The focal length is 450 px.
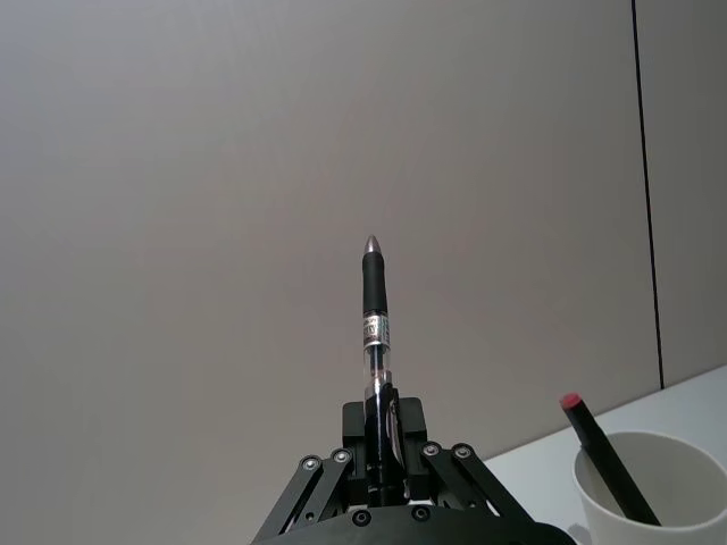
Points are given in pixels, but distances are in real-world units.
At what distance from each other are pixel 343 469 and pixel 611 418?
476mm

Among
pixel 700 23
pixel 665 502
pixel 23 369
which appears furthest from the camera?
pixel 700 23

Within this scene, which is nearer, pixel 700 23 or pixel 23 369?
pixel 23 369

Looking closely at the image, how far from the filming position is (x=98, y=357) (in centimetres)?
36.8

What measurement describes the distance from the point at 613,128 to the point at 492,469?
1.228 ft

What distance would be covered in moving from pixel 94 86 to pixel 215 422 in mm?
293

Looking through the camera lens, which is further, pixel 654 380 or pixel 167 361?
pixel 654 380

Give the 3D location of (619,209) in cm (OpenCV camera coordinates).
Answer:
(26.6, -5.9, 46.6)

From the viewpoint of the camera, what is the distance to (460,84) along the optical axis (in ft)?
1.312

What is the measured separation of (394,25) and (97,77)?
23.9cm

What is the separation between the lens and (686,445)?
296 millimetres

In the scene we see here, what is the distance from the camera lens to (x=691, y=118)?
1.525ft

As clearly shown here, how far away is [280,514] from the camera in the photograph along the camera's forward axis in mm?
126

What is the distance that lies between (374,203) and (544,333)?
9.19 inches

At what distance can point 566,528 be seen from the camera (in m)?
0.396

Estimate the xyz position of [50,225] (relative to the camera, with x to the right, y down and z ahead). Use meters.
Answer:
(-0.243, -0.031, 0.342)

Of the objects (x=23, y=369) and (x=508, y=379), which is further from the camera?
(x=508, y=379)

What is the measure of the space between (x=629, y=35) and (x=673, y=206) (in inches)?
7.24

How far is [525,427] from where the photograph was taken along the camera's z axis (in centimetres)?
49.2

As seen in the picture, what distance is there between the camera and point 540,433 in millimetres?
498

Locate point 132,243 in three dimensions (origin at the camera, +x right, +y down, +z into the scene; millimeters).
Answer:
(-188, -18, 358)

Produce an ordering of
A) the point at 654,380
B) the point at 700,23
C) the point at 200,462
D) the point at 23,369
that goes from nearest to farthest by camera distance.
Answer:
the point at 23,369 < the point at 200,462 < the point at 700,23 < the point at 654,380

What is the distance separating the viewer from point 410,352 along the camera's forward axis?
0.440 m
